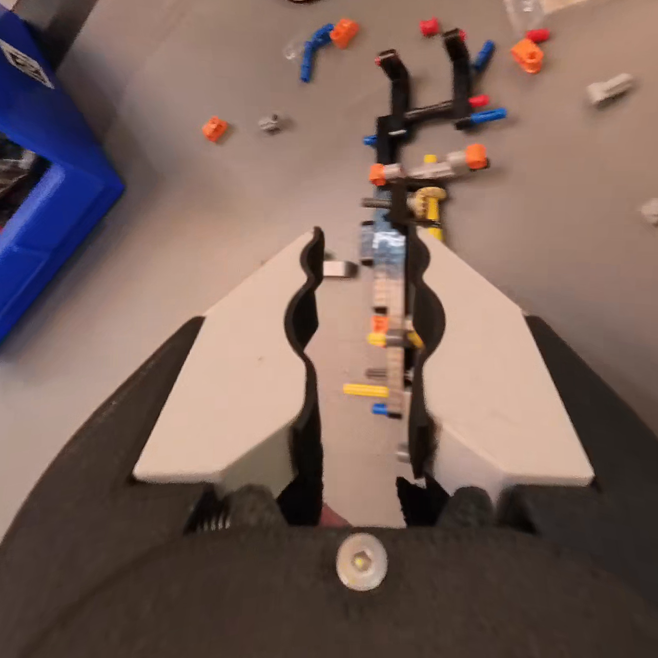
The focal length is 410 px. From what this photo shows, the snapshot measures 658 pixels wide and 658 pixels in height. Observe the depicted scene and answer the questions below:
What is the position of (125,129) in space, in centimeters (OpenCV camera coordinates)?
(-14.8, -15.0, 30.1)

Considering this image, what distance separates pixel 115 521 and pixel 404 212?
15.7 cm

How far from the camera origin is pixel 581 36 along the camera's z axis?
16.3 cm

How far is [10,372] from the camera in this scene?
0.337 meters

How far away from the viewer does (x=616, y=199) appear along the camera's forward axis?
6.18 inches

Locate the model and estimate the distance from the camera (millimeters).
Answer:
(397, 209), 183 millimeters

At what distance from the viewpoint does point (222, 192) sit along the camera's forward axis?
256 mm

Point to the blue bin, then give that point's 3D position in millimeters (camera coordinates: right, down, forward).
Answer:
[6,156], at (-201, -112, 267)

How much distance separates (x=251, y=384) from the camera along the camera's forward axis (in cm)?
8.1

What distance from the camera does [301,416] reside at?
75 millimetres

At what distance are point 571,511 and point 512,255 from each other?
5.53 inches

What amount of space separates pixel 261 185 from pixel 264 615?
22.9cm

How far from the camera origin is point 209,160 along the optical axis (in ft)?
0.861

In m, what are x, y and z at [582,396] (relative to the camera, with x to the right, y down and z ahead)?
(0.046, 0.012, 0.073)

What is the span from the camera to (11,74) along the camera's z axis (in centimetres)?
27.5

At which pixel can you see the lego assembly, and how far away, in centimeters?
(392, 278), 19.3 centimeters

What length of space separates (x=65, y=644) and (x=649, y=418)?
7.13 inches
